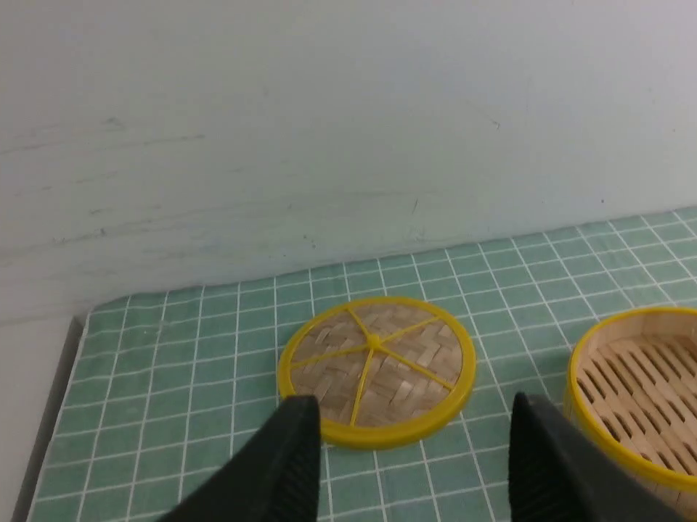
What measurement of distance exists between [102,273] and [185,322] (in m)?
0.121

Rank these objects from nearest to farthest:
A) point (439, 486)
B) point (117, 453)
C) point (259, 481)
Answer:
point (259, 481) → point (439, 486) → point (117, 453)

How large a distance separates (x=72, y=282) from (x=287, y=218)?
0.286 meters

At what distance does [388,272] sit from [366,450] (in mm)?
292

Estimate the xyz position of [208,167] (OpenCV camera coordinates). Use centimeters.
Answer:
(-16.4, -11.0, 78.5)

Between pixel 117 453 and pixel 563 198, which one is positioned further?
pixel 563 198

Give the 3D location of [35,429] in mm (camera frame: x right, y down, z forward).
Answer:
(-344, 187, 748)

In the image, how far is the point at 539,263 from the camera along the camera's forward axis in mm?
883

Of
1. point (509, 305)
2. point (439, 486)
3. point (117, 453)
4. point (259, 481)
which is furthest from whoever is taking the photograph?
point (509, 305)

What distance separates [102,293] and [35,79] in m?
0.300

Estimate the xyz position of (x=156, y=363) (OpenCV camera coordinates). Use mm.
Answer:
(-233, 125, 815)

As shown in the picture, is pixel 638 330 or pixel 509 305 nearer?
pixel 638 330

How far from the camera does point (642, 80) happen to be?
30.87 inches

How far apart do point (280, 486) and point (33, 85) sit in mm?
714

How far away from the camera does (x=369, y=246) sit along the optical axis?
89.9 centimetres

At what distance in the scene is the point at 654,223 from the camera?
3.046 ft

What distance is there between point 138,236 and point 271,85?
265 millimetres

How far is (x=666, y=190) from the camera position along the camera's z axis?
909 mm

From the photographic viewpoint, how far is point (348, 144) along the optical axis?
0.788 metres

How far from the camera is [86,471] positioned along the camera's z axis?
70.0cm

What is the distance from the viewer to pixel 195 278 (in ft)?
2.932

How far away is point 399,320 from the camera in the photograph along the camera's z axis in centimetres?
77.5

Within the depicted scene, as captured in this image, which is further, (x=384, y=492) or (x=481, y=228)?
(x=481, y=228)
